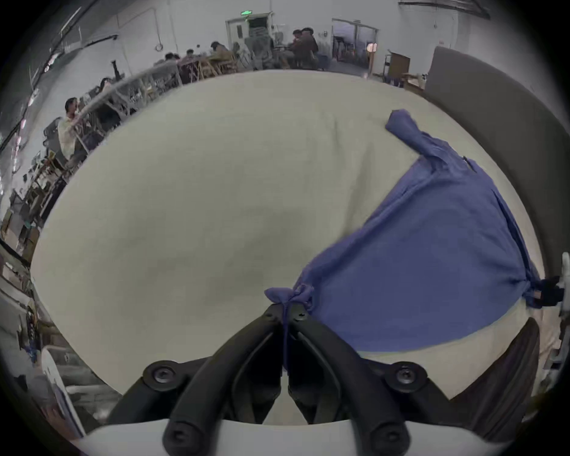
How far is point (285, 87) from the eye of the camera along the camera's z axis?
0.489 meters

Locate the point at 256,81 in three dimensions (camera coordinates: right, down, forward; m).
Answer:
(-0.126, -0.649, 0.577)

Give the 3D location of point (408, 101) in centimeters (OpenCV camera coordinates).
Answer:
(61.8, -63.2, 55.8)

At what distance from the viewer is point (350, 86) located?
55.8 centimetres

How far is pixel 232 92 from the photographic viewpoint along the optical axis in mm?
487

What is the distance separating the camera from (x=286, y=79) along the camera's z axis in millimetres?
579

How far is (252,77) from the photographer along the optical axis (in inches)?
25.11

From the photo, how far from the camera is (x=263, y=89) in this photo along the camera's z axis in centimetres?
48.0

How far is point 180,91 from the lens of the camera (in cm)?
67.2

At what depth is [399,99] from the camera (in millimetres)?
536

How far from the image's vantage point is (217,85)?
59.6 cm
